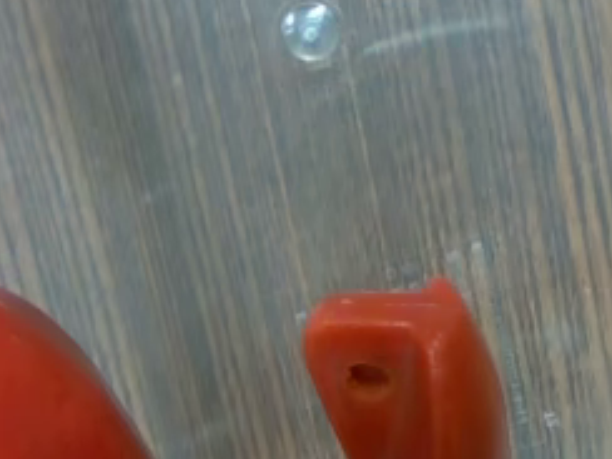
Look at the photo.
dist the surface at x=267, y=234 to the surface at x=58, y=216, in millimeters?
Approximately 36 millimeters
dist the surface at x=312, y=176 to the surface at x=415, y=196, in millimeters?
Approximately 18 millimeters
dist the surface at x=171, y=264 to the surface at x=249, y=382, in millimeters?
Approximately 25 millimeters
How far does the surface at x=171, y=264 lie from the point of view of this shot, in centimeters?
Approximately 14.8 centimeters
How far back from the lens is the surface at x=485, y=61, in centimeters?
Approximately 13.5 centimeters
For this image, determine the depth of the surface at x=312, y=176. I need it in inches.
Approximately 5.6 inches
